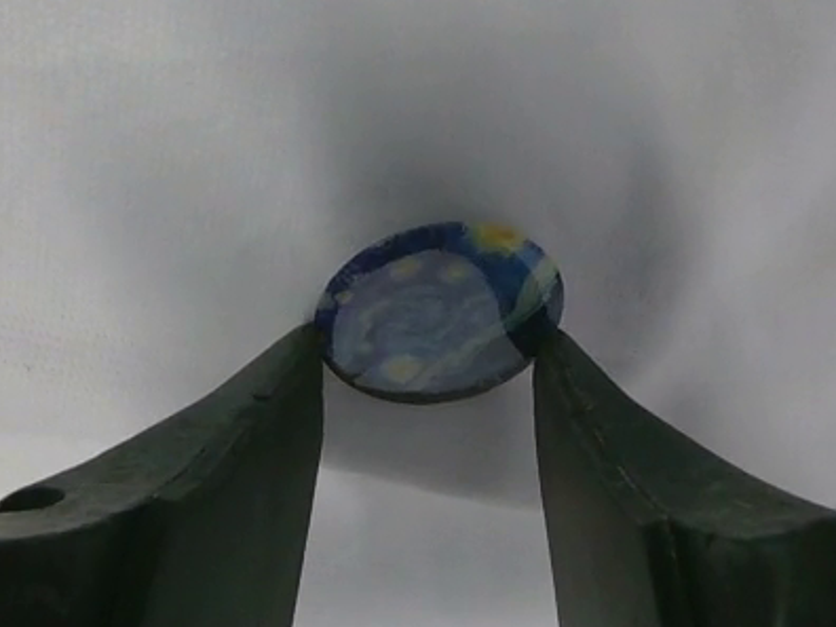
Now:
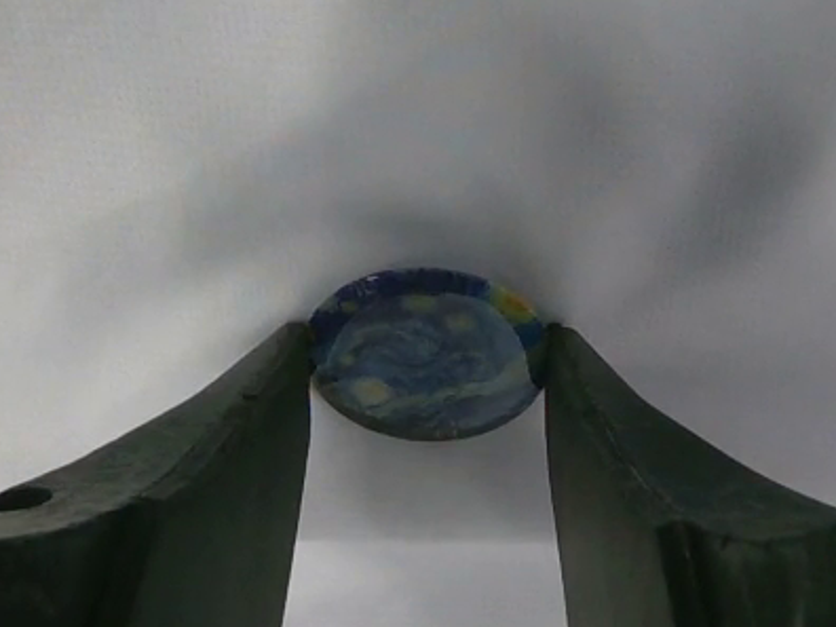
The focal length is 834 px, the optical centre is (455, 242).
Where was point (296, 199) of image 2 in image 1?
[440, 91]
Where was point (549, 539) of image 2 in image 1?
[517, 499]
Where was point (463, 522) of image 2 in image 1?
[443, 467]
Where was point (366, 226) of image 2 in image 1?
[496, 140]
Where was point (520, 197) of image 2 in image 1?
[654, 153]
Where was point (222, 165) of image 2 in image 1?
[381, 32]
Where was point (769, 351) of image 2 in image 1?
[790, 356]
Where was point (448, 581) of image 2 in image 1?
[399, 526]
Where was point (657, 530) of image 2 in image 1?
on the gripper
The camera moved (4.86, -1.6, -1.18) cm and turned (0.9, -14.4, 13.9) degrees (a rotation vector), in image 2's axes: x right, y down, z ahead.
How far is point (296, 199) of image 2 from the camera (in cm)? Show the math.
In image 1: (440, 91)
Lens distortion: small
Without the rotation = (440, 91) rotated by (-0.9, 14.4, -13.9) degrees = (615, 84)
Disparity in x = 615 - 296 = 319 px
Pixels from centre = 615 - 455 = 160 px
Depth = (focal length * move right - pixels from centre * move ahead) / disparity = (834 * 4.86 - 160 * (-1.18)) / 319 = (4053.24 - (-188.8)) / 319 = 4242.04 / 319 = 13.3 cm
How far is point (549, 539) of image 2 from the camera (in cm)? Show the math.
In image 1: (517, 499)
Lens distortion: small
Without the rotation = (517, 499) rotated by (-0.9, 14.4, -13.9) degrees = (803, 479)
Disparity in x = 803 - 549 = 254 px
Pixels from centre = 803 - 455 = 348 px
Depth = (focal length * move right - pixels from centre * move ahead) / disparity = (834 * 4.86 - 348 * (-1.18)) / 254 = (4053.24 - (-410.64)) / 254 = 4463.88 / 254 = 17.6 cm
